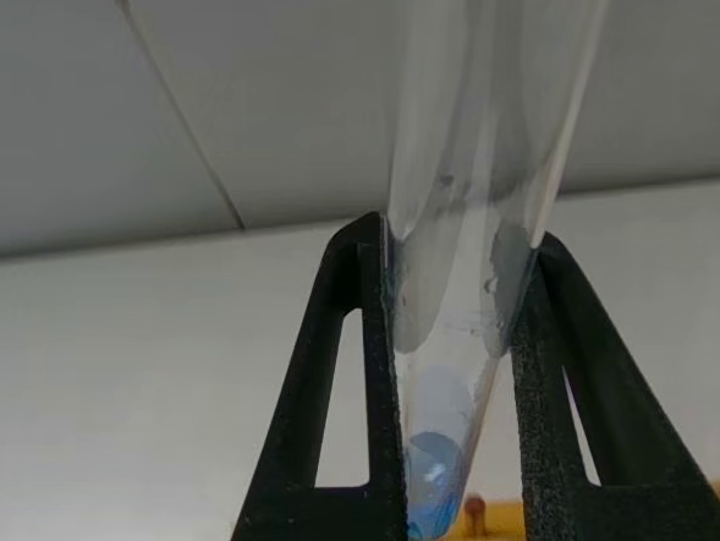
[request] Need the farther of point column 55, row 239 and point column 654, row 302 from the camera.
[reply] point column 55, row 239
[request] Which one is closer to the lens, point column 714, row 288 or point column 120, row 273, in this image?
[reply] point column 714, row 288
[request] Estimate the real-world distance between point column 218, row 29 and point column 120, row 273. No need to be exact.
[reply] 17 centimetres
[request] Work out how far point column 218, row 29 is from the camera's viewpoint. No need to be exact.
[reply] 34 centimetres
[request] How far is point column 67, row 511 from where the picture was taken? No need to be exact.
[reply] 39 centimetres
